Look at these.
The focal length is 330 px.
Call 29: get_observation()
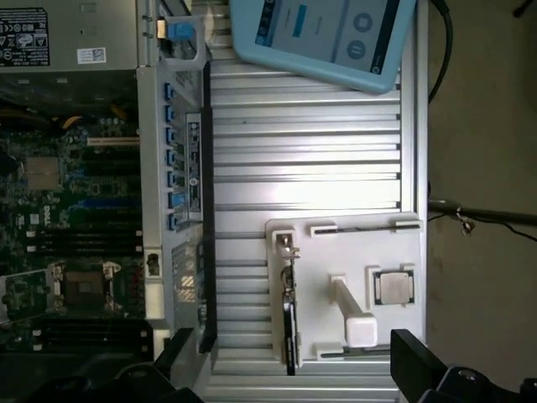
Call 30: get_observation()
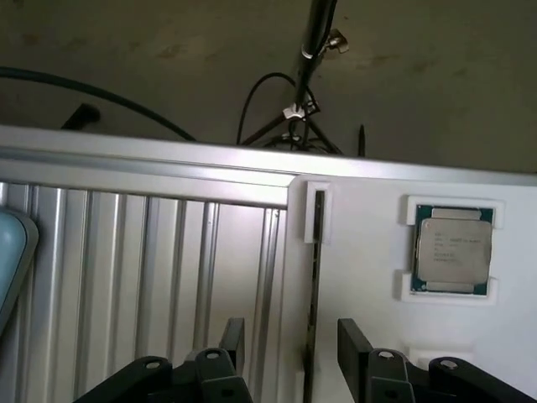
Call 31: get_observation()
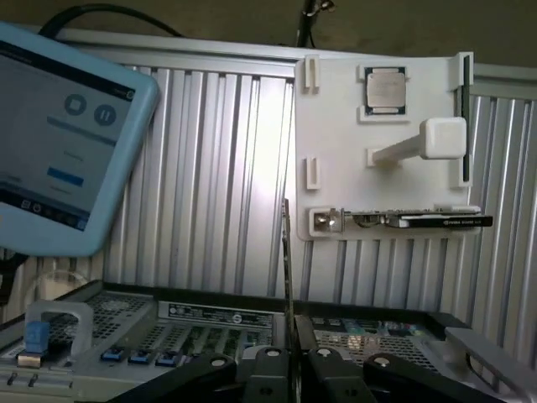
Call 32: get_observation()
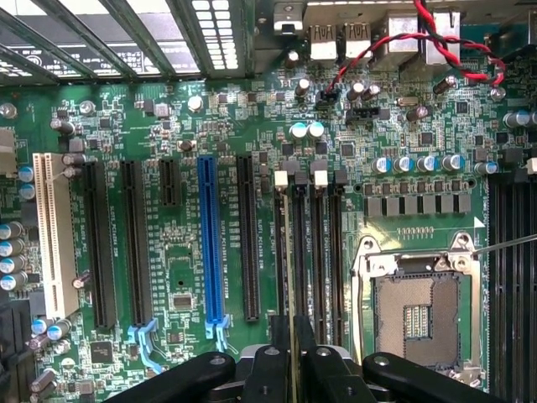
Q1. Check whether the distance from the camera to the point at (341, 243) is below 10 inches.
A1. Yes.

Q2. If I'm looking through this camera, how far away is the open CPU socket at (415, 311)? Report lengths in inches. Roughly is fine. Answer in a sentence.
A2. It's about 8 inches away.

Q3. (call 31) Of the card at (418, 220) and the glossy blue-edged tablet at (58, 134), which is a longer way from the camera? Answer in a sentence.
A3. The glossy blue-edged tablet lies farther out.

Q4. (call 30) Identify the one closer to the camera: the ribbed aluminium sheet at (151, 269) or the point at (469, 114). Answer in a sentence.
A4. The nearer one is the ribbed aluminium sheet at (151, 269).

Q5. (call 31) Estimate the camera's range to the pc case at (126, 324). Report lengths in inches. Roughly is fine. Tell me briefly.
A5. About 12 inches from the camera.

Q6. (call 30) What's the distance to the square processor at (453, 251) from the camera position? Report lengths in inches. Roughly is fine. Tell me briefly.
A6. Maybe 8 inches.

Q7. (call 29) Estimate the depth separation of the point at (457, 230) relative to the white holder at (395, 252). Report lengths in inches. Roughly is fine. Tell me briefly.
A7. 33 inches, approximately.

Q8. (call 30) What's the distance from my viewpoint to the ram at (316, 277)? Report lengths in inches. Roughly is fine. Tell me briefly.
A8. Looks like 8 inches.

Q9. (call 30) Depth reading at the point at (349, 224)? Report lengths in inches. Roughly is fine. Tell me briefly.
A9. About 8 inches.

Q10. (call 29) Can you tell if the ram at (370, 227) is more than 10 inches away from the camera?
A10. Yes.

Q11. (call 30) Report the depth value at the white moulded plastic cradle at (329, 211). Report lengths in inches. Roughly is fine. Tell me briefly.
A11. 8 inches or so.

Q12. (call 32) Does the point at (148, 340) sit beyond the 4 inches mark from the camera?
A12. Yes.

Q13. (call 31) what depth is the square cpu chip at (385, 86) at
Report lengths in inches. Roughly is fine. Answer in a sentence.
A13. It's about 14 inches away.

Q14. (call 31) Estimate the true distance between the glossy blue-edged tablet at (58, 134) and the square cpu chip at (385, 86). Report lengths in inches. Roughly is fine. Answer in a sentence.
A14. My estimate is 14 inches.

